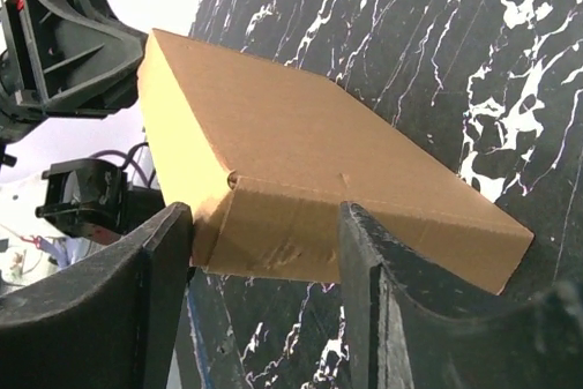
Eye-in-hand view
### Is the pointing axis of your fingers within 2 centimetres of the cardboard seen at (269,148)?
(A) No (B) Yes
B

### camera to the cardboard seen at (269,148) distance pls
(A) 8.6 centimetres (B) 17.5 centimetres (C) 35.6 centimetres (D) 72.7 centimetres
B

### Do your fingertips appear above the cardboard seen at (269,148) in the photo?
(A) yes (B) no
B

